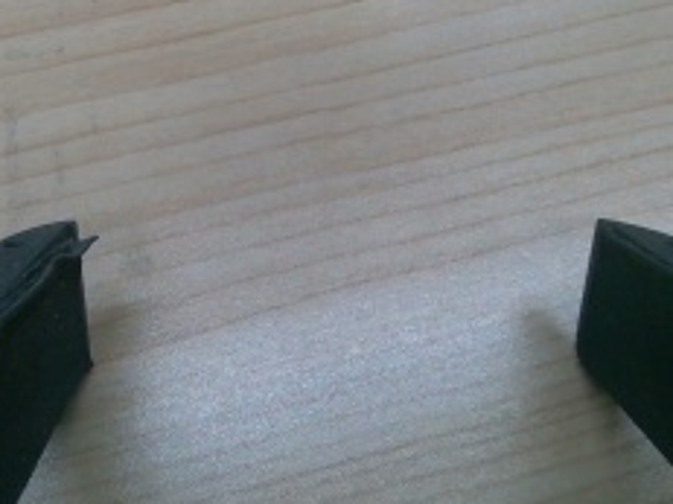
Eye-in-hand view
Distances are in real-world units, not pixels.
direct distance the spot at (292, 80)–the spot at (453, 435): 3 inches
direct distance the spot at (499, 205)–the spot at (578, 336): 1 inch
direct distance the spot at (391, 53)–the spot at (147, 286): 3 inches
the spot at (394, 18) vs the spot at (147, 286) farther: the spot at (394, 18)
